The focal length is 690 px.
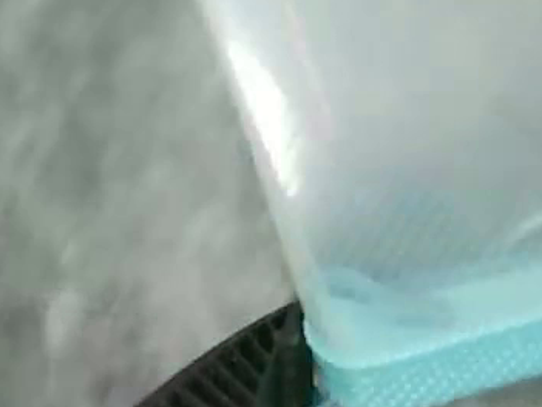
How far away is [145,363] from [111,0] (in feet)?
0.203

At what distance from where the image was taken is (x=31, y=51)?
0.115m

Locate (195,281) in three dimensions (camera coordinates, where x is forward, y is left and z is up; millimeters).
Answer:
(121, 13, -13)

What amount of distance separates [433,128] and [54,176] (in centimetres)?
6.2

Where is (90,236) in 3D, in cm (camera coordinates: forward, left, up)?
(12.3, 3.0, -0.6)

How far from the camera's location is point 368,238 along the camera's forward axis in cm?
11.1

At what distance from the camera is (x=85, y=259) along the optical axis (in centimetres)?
12.4

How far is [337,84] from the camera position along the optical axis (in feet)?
0.349

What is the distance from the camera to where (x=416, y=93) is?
10.4 centimetres

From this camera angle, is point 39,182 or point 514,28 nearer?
point 514,28

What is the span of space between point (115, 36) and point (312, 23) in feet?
0.100

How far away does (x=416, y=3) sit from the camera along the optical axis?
10.1 cm

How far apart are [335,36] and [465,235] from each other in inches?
1.46

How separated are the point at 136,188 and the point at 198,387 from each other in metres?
0.035

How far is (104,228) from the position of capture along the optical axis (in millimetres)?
122

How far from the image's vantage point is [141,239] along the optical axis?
0.121m

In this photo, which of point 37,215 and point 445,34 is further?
point 37,215

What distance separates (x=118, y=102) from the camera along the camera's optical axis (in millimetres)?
115

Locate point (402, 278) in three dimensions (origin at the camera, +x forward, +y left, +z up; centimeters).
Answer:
(11.0, -2.1, -1.2)

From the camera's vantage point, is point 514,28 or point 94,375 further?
point 94,375

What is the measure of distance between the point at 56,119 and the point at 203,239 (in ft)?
0.098
